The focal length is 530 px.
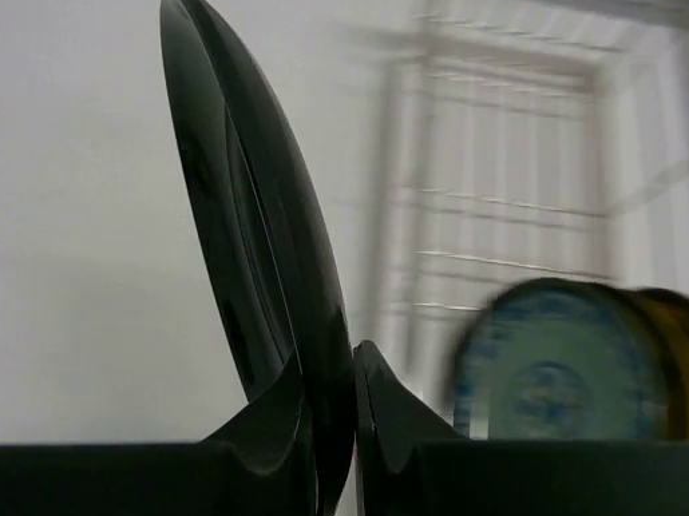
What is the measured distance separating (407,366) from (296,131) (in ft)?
0.700

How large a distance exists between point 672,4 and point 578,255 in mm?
320

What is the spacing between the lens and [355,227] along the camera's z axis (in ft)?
1.376

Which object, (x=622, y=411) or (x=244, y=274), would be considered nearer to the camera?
(x=244, y=274)

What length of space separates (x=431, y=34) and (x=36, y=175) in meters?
0.360

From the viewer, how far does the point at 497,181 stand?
444mm

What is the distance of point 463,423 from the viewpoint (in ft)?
1.098

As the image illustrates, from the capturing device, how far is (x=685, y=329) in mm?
292

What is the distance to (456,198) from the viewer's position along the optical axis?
1.424 feet

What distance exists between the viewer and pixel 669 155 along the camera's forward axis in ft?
1.560

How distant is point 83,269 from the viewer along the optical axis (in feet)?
1.273

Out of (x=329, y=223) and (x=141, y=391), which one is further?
(x=329, y=223)

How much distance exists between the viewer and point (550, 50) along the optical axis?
0.495 metres

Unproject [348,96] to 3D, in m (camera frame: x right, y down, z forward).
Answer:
(0.003, -0.140, 0.461)

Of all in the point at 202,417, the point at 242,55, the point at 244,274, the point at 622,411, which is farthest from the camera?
the point at 202,417

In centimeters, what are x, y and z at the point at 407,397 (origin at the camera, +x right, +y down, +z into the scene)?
(1.2, 2.6, 9.8)

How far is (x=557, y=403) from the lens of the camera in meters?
0.308

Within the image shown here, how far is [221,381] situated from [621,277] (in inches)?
12.86

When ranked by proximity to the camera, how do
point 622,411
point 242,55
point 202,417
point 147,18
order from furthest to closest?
point 147,18
point 202,417
point 622,411
point 242,55

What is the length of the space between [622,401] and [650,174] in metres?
0.272

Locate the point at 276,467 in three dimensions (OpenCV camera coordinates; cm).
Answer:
(-0.8, 2.4, 6.0)

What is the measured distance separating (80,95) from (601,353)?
433mm

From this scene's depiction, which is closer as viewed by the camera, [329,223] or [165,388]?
[165,388]
